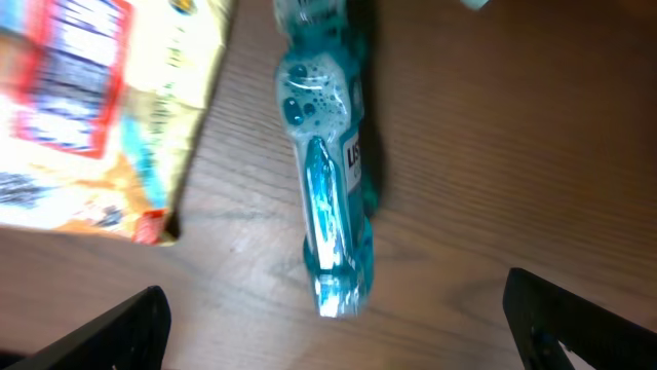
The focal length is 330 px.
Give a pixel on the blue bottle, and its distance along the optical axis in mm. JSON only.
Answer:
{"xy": [326, 194], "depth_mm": 154}

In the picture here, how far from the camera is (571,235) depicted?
0.240 m

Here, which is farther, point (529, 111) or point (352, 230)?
point (529, 111)

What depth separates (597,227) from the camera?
0.238 meters

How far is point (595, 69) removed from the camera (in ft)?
0.632

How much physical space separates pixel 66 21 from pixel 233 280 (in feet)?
0.619

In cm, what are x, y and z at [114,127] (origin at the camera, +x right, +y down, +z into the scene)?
(-10.9, -2.9, 17.1)

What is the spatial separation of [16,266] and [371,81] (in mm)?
293

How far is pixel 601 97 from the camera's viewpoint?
199mm

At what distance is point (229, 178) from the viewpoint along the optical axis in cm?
22.1

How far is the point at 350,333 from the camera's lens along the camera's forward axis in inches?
10.99

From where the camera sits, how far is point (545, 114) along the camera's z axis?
0.203m

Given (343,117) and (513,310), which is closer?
(513,310)

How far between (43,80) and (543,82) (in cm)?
26.7

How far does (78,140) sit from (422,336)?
0.281 m

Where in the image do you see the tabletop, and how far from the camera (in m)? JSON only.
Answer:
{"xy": [494, 153], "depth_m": 0.214}

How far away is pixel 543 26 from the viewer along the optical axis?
18.3 cm

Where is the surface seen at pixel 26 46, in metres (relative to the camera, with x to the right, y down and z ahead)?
(-0.138, -0.063, 0.153)
